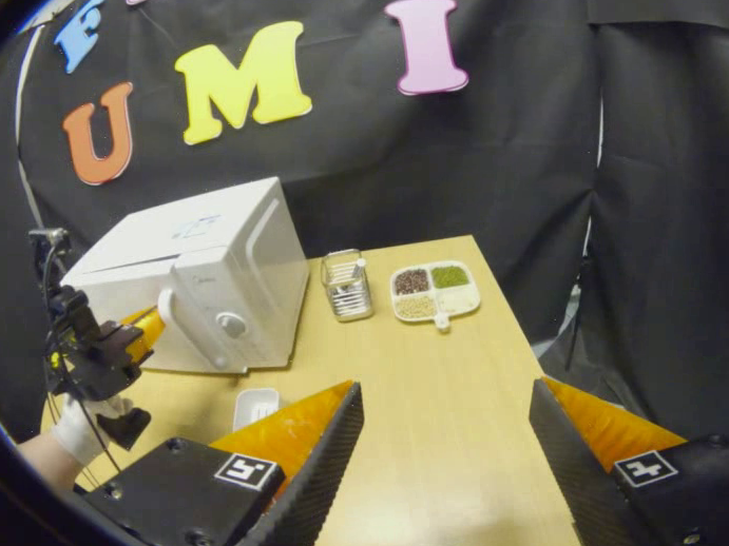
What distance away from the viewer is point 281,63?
66.5cm

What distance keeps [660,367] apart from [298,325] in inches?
38.86

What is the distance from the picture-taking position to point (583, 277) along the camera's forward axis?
38.92 inches

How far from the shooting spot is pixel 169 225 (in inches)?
20.98

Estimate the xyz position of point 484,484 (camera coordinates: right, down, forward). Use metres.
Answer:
(0.122, 0.286, 0.303)

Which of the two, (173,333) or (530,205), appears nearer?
(173,333)

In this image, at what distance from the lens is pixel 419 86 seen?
672 millimetres

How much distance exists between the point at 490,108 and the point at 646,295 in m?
0.723

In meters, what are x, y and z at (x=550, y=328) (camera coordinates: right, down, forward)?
(0.730, 0.264, 1.183)

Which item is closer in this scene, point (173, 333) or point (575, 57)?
point (173, 333)

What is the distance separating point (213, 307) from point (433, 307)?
14.47 inches

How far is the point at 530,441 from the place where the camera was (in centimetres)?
33.3

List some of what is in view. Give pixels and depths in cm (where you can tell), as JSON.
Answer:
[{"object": "light wooden table", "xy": [429, 439], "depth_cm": 38.1}, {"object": "little wire basket", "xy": [348, 285]}, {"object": "small white rectangular tray", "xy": [253, 407], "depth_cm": 44.9}]

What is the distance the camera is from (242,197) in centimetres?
56.8

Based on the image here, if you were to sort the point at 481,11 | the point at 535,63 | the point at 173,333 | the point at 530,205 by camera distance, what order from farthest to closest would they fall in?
1. the point at 530,205
2. the point at 535,63
3. the point at 481,11
4. the point at 173,333

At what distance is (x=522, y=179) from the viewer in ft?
2.610

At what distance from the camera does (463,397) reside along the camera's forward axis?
42.4cm

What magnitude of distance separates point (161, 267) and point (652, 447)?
1.656ft
